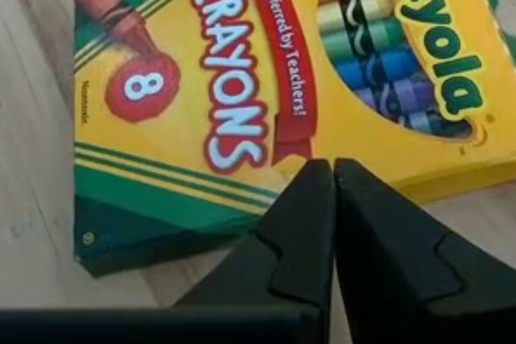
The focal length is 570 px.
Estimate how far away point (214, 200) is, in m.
0.113
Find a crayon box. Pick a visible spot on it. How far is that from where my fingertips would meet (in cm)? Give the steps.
Where the fingertips would meet: at (343, 193), depth: about 10.9 cm
Crayon box: at (301, 47), depth: about 12.4 cm
Forward = object depth - fingertip depth = 12.4 - 10.9 = 1.5 cm
Right of the fingertips: about -0.8 cm
Down from the fingertips: about -2.9 cm
Total distance = sqrt(forward^2 + right^2 + down^2) = sqrt(1.5^2 + (-0.8)^2 + (-2.9)^2) = 3.4 cm
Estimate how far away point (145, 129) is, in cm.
12.3
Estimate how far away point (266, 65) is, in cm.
12.4
